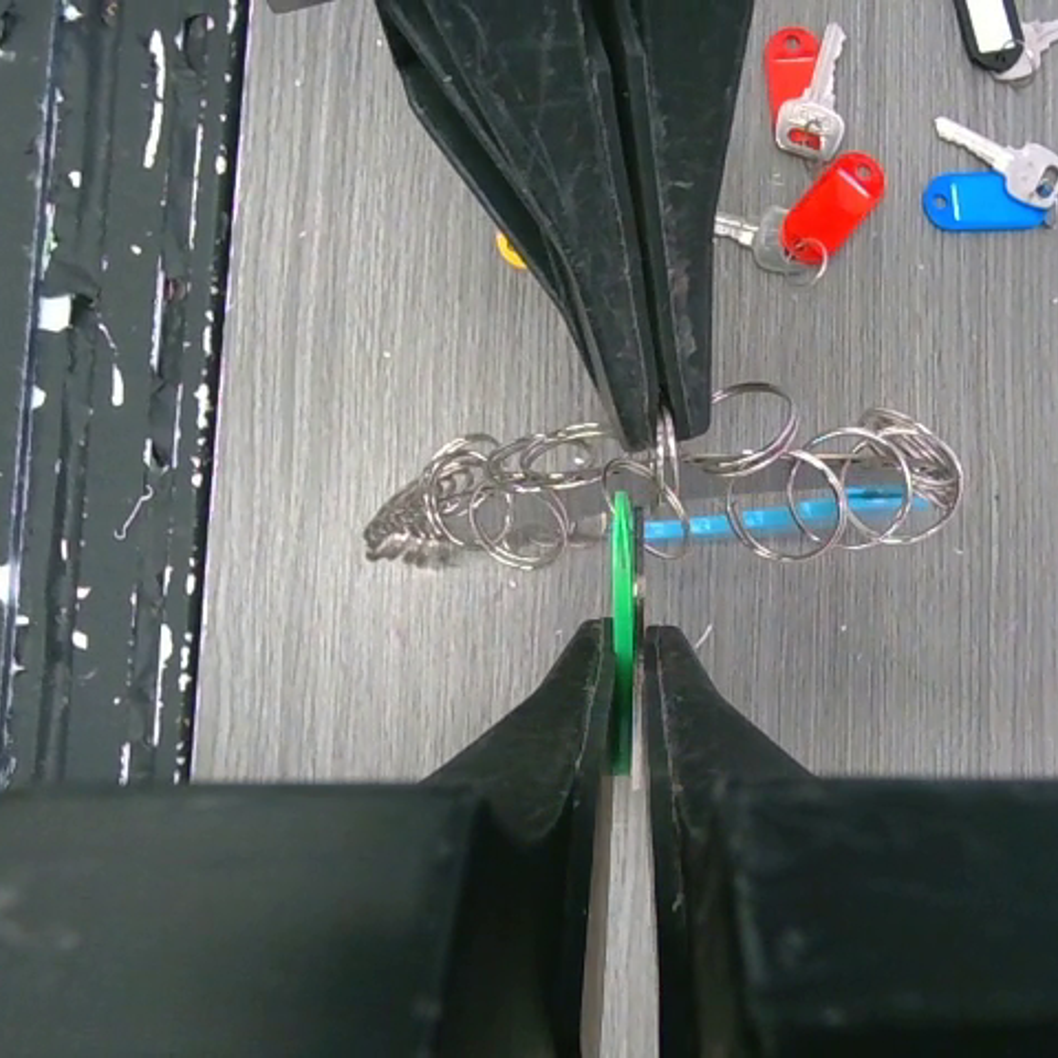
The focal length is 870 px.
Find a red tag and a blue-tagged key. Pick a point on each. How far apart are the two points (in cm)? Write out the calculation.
Red tag: pixel (843, 197), depth ≈ 31.6 cm
Blue-tagged key: pixel (959, 199), depth ≈ 32.0 cm
Offset across the image ≈ 4.5 cm
Depth offset = 32.0 - 31.6 = 0.4 cm
Straight-line distance = √(offset across the image² + depth offset²) = √(4.5² + 0.4²) = 4.5 cm
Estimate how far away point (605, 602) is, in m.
0.309
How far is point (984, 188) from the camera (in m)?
0.321
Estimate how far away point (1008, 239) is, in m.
0.324
